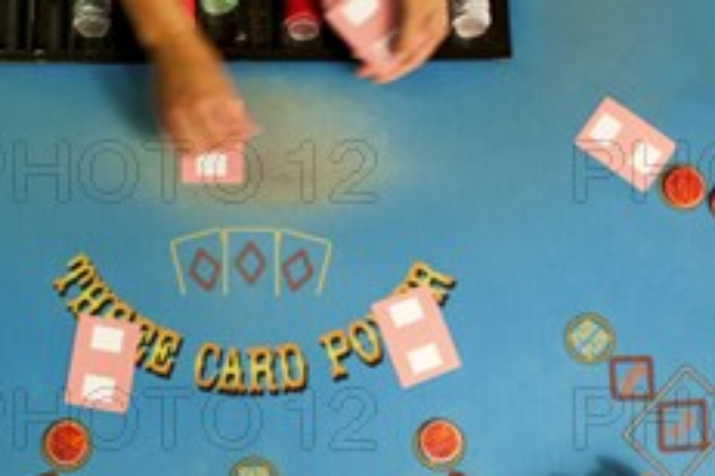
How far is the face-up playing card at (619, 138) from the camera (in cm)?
189.1
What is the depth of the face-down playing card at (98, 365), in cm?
182.1
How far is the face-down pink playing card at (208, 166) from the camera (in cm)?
187.9
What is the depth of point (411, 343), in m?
1.827
